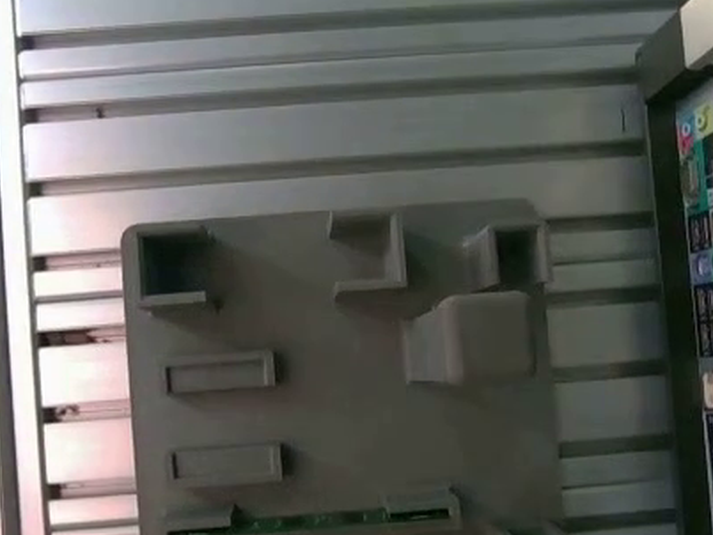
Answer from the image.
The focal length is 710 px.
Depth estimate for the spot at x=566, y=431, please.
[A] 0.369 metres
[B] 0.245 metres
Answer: A
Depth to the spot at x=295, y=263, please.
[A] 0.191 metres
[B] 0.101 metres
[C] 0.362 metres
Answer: C
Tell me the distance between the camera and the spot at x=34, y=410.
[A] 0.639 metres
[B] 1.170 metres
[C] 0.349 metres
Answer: C
